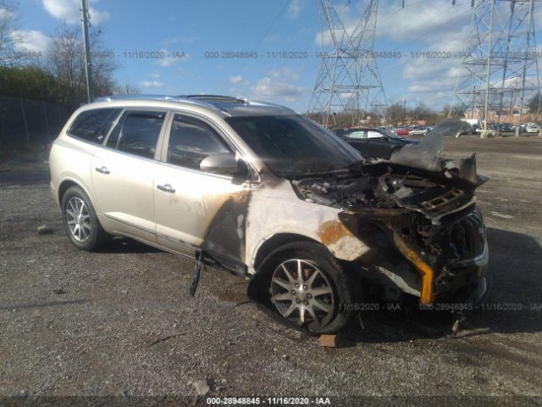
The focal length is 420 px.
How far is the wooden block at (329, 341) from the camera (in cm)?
319.7
